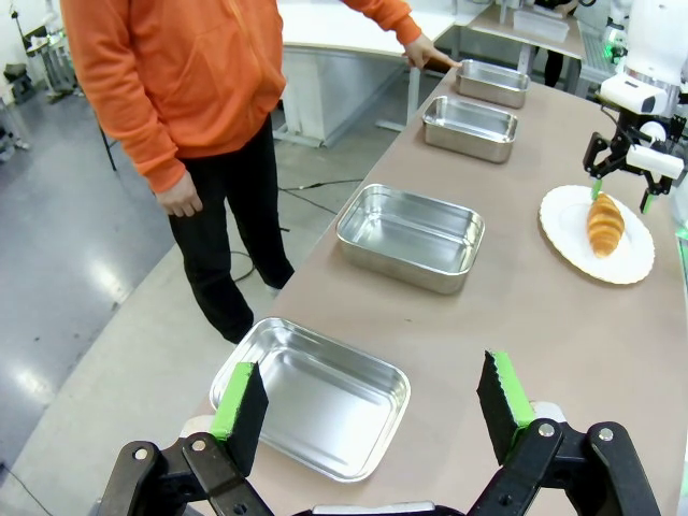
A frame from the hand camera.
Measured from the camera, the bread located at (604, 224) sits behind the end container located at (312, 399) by 10.4 cm.
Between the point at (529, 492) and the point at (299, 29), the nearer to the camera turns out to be the point at (529, 492).
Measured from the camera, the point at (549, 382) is 40.9 cm away.
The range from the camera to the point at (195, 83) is 61.5 cm.
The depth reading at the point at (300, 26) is 135.3 cm.
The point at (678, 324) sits 43.6 cm from the camera.
